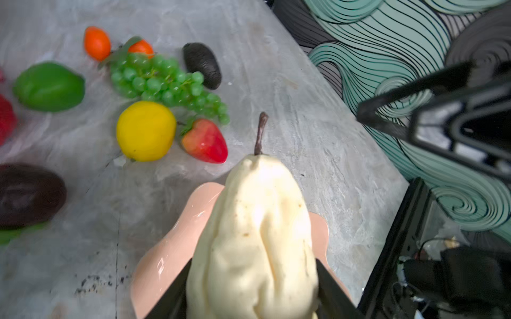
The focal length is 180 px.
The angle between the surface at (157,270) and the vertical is 39°.
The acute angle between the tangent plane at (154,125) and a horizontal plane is 16°.
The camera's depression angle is 55°.
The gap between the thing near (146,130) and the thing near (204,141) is 0.5 in.
